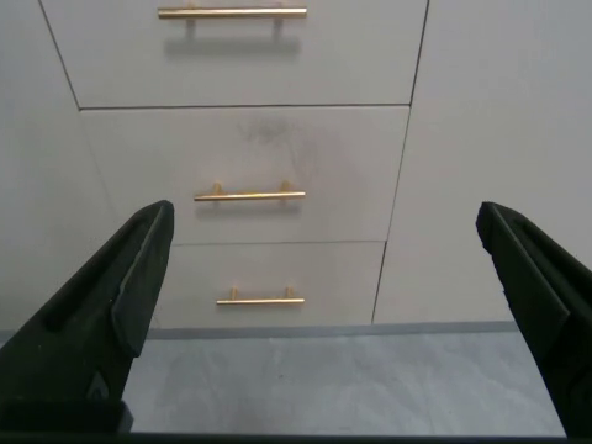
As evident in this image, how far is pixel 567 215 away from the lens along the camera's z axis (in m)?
0.662

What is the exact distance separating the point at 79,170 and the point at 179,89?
0.652ft

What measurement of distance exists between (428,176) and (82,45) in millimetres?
482

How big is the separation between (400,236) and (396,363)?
287mm

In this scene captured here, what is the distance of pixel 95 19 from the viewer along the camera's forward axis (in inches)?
17.12

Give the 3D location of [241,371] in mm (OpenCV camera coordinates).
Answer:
(-109, 295, 791)

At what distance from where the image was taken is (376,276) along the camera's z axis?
74.8cm

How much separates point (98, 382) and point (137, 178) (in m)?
0.543

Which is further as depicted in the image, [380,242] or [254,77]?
[380,242]

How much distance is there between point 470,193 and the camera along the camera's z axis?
621mm

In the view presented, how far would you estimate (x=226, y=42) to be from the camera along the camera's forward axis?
0.459 meters

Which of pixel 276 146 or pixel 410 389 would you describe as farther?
pixel 410 389

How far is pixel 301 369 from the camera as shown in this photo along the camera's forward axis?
794mm

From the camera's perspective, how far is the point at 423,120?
0.535 m

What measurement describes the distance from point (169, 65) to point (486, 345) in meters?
0.783

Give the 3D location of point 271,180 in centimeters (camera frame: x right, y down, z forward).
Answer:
(-3.6, -6.0, 59.0)

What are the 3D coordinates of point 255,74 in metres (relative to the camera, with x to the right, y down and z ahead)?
(-0.049, -0.178, 0.485)

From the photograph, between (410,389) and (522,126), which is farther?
(410,389)

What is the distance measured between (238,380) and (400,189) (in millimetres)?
479

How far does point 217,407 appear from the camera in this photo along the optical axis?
74.5 cm

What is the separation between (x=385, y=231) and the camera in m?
0.668
